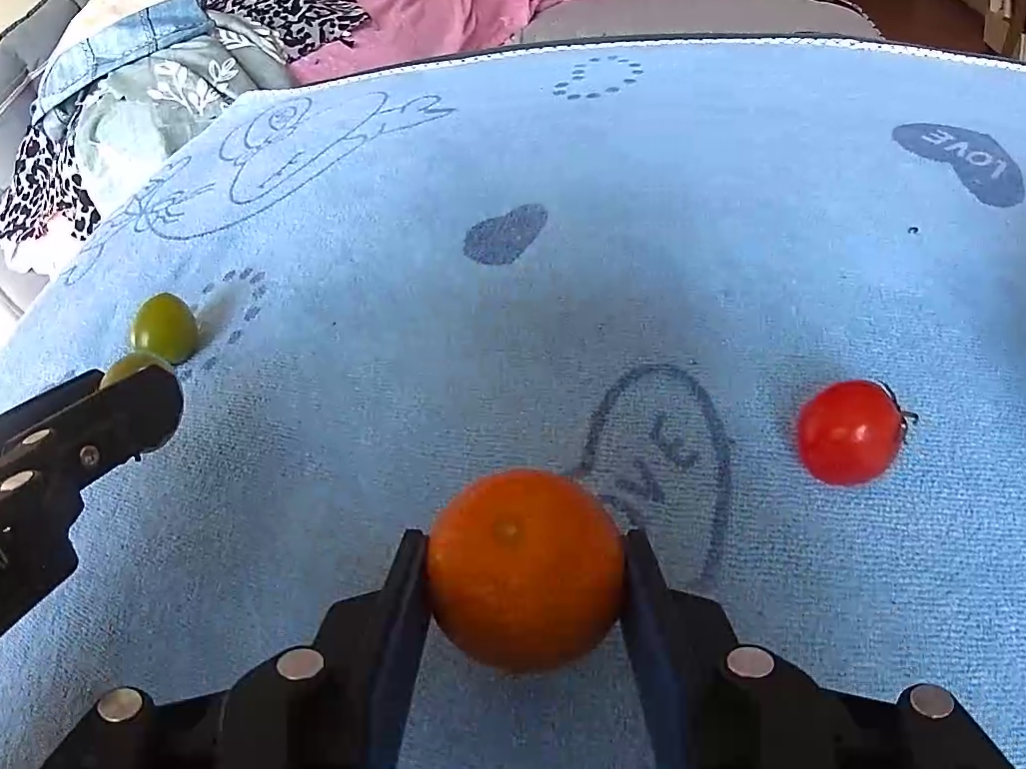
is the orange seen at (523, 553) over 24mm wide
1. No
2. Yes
2
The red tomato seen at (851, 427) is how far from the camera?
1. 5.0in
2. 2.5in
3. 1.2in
1
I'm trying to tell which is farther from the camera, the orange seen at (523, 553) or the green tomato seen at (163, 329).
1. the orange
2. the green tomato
2
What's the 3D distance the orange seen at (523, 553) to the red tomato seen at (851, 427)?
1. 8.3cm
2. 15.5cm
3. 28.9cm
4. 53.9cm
1
